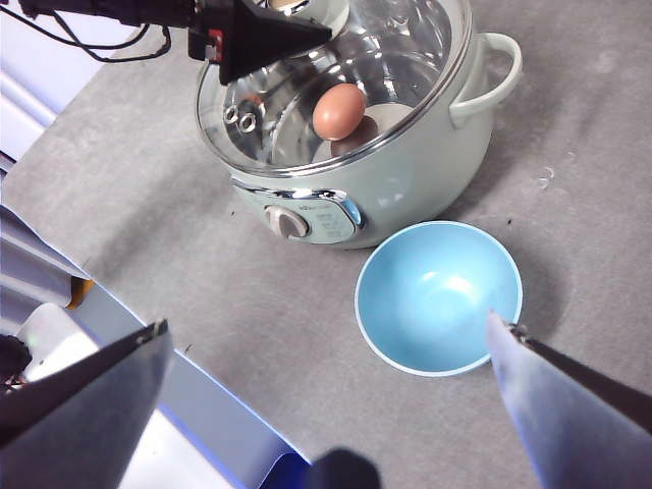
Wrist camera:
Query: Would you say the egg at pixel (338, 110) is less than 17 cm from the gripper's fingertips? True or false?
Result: false
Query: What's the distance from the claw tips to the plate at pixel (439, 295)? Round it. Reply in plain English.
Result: The plate at pixel (439, 295) is 26 cm away.
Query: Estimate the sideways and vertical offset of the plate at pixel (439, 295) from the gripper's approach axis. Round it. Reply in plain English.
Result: Go 9 cm right and 11 cm down.
